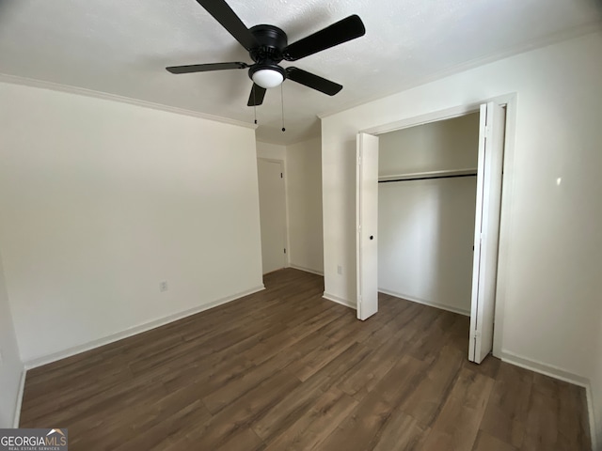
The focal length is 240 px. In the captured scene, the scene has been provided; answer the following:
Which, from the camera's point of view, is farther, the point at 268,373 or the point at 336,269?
the point at 336,269

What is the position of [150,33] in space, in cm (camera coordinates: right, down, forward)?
(-95, -121, 151)

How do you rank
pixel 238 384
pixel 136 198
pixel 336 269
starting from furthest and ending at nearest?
1. pixel 336 269
2. pixel 136 198
3. pixel 238 384

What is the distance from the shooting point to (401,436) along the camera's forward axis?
143 centimetres

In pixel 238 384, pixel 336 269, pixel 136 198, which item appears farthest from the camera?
pixel 336 269

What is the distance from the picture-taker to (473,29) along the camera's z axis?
5.13ft

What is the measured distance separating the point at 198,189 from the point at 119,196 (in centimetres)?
82

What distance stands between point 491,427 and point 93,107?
13.2 feet

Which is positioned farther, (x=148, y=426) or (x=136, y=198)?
(x=136, y=198)

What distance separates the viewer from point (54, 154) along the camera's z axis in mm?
2143

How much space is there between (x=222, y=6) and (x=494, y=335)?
293 centimetres

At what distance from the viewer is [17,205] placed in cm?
201

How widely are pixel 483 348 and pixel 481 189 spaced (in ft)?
4.36

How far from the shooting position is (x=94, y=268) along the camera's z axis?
2.36 m

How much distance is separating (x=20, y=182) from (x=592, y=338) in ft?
15.0

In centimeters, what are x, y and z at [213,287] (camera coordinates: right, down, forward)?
(-118, 83, 324)

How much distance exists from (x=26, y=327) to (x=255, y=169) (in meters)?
2.86

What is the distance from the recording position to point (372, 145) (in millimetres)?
2652

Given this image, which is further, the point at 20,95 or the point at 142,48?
the point at 20,95

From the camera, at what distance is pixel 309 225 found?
4.59 meters

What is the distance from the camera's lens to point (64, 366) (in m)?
2.13

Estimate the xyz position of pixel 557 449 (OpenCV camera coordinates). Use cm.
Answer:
(142, 125, 133)

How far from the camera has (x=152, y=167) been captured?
2.68 m
